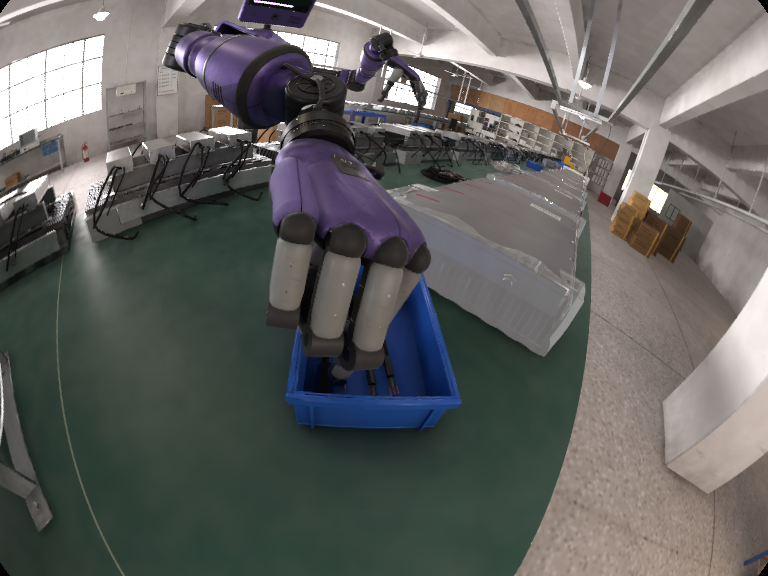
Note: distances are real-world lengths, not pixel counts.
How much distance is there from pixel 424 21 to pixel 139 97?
27.365 feet

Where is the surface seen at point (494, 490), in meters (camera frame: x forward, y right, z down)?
(0.246, 0.124, 0.227)

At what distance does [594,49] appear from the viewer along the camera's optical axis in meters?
3.610

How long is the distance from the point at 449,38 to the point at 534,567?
10950 millimetres

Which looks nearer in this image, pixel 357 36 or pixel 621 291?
pixel 621 291

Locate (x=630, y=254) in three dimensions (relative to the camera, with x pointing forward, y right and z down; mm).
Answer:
(4040, 4784, -650)

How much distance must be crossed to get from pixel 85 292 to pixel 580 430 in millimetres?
1908

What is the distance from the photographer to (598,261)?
3.103m

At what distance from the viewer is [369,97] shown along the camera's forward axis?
383.37 inches

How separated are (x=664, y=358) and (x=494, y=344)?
282.2 centimetres

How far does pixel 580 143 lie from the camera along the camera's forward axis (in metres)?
10.541

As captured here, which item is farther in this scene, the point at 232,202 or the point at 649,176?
the point at 649,176

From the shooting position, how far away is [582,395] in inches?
50.83

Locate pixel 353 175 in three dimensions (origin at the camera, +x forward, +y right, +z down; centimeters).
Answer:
(24.4, -2.8, -10.2)

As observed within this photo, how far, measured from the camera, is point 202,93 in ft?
17.348

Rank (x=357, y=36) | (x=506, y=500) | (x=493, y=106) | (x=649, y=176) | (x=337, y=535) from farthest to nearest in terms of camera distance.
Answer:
1. (x=493, y=106)
2. (x=357, y=36)
3. (x=649, y=176)
4. (x=506, y=500)
5. (x=337, y=535)

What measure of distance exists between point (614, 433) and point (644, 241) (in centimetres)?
575.0

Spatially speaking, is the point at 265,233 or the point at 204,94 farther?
the point at 204,94

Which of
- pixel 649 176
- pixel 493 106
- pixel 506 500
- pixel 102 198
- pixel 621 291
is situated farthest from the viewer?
pixel 493 106

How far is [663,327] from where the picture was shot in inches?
84.15

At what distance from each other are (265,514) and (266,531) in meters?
0.018

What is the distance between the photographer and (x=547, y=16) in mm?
3227

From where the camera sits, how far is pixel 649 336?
6.315 ft
